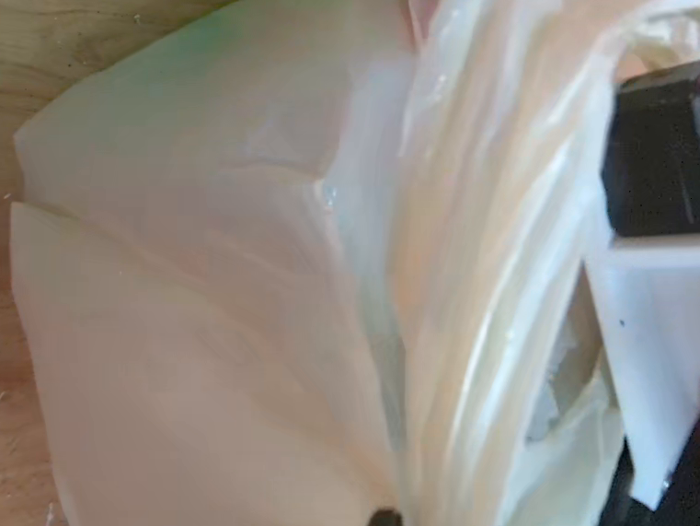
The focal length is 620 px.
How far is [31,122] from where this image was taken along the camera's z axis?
9.24 inches

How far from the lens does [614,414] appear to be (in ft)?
0.480

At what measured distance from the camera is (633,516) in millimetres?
153

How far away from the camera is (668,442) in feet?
0.487

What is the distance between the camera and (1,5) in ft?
0.789

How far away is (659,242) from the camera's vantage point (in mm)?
124

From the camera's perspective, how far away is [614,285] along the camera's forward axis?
135mm
